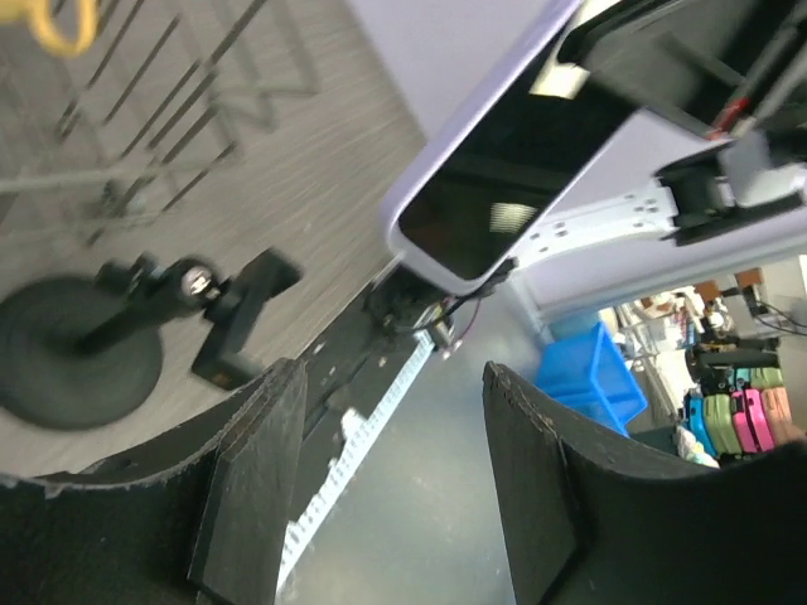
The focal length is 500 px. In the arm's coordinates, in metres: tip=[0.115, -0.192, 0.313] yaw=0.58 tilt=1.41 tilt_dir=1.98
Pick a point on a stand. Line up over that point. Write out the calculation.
Stand: at (80, 337)
Going straight down, the gripper lands at: (74, 467)
Gap right in the picture ≈ -0.023 m
Gap up in the picture ≈ 0.082 m
Picture right, in the arm's axes = (cos(yaw), sin(yaw)) = (cos(0.58), sin(0.58)) = (0.836, 0.548)
Picture up, in the arm's axes = (-sin(yaw), cos(yaw)) = (-0.548, 0.836)
Move = gap right × picture right + gap up × picture up = -0.023 × (0.836, 0.548) + 0.082 × (-0.548, 0.836) = (-0.064, 0.056) m
Target = tip + move = (0.115, -0.192) + (-0.064, 0.056) = (0.051, -0.136) m
Length of the move = √((-0.064)² + 0.056²) = 0.085 m
Lined up before the move (within 0.02 m)? 0.085 ≥ 0.02, so no
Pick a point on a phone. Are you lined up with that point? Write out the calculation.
Phone: at (513, 148)
Going straight down, the gripper lands at: (74, 467)
Gap right in the picture ≈ 0.030 m
Gap up in the picture ≈ 0.086 m
Picture right, in the arm's axes = (cos(yaw), sin(yaw)) = (cos(0.58), sin(0.58)) = (0.836, 0.548)
Picture up, in the arm's axes = (-sin(yaw), cos(yaw)) = (-0.548, 0.836)
Move = gap right × picture right + gap up × picture up = 0.030 × (0.836, 0.548) + 0.086 × (-0.548, 0.836) = (-0.022, 0.088) m
Target = tip + move = (0.115, -0.192) + (-0.022, 0.088) = (0.093, -0.104) m
Length of the move = √((-0.022)² + 0.088²) = 0.091 m
Lined up (within 0.02 m)? 0.091 ≥ 0.02, so no
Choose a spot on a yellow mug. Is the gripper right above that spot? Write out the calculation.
Yellow mug: at (52, 38)
Going straight down, the gripper lands at: (74, 467)
Gap right in the picture ≈ -0.104 m
Gap up in the picture ≈ 0.269 m
Picture right, in the arm's axes = (cos(yaw), sin(yaw)) = (cos(0.58), sin(0.58)) = (0.836, 0.548)
Picture up, in the arm's axes = (-sin(yaw), cos(yaw)) = (-0.548, 0.836)
Move = gap right × picture right + gap up × picture up = -0.104 × (0.836, 0.548) + 0.269 × (-0.548, 0.836) = (-0.234, 0.168) m
Target = tip + move = (0.115, -0.192) + (-0.234, 0.168) = (-0.119, -0.024) m
Length of the move = √((-0.234)² + 0.168²) = 0.288 m
Lined up (within 0.02 m)? 0.288 ≥ 0.02, so no
